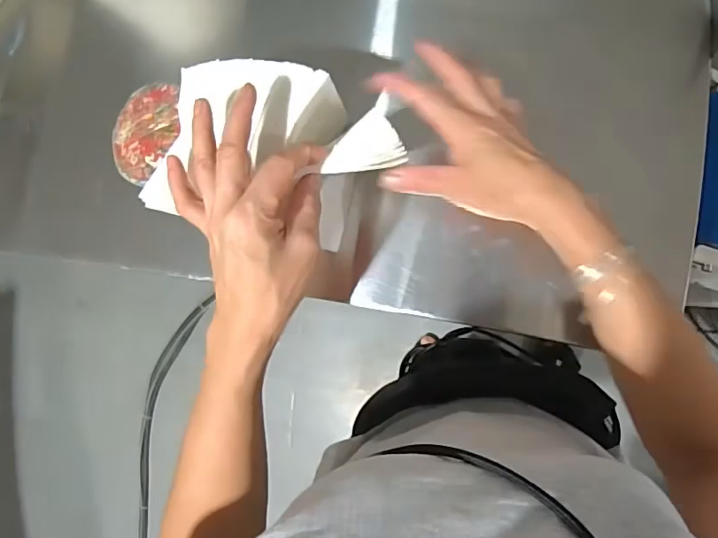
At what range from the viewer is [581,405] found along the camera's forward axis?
1.378 feet

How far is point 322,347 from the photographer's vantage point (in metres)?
1.38

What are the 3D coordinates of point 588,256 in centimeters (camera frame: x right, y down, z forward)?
(14.7, -1.2, 33.1)

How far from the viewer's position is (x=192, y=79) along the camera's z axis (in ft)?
1.24

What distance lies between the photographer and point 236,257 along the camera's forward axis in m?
0.32

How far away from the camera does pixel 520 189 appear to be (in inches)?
13.55

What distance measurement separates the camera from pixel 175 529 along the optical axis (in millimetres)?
339

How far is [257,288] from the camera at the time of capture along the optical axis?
32.5cm

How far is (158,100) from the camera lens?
0.41 meters

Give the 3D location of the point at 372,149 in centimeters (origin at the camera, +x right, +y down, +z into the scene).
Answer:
(0.8, -8.1, 36.0)

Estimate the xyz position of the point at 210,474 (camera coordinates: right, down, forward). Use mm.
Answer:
(-102, 132, 336)

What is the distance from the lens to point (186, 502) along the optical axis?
34.1cm
